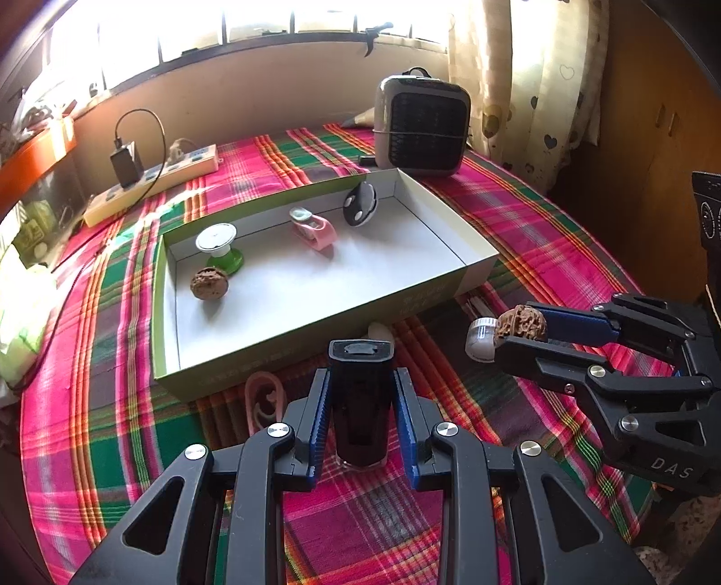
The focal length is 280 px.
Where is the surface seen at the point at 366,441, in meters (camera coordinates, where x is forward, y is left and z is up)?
(0.113, -0.002, -0.060)

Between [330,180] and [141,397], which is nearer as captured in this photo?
[141,397]

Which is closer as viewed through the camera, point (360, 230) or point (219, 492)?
point (219, 492)

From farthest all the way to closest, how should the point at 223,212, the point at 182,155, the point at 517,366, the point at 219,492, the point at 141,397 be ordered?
the point at 182,155
the point at 223,212
the point at 141,397
the point at 517,366
the point at 219,492

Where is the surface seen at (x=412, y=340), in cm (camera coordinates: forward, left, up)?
(18.3, -3.5, -2.3)

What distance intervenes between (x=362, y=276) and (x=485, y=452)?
0.163 metres

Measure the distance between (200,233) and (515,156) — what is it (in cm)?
93.2

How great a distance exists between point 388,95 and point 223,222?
0.735 feet

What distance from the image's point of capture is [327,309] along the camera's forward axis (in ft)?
0.635

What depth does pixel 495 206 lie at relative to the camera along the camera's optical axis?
303 mm

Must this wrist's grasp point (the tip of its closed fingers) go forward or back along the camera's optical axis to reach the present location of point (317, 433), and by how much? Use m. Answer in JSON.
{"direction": "back", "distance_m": 0.050}

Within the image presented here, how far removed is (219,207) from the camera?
0.908 feet

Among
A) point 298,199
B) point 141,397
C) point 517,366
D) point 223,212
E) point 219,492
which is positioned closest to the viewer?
point 219,492

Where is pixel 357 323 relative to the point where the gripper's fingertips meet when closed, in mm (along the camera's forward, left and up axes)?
(33, 2, 24)

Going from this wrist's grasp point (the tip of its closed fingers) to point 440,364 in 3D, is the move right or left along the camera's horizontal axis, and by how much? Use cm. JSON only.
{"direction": "right", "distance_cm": 5.2}

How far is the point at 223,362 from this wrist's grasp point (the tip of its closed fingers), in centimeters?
7.2

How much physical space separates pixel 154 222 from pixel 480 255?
1.194 ft

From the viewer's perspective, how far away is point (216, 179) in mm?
325

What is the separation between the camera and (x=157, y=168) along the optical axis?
1.065ft

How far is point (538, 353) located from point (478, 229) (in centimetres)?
20.1

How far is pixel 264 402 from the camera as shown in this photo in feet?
0.461

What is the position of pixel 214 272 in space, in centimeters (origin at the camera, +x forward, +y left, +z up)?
(18.0, 10.6, 2.4)

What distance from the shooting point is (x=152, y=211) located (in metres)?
0.285

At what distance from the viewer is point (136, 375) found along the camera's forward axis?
0.151 metres

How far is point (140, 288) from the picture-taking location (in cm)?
20.0

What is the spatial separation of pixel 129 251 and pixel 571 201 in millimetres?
1214
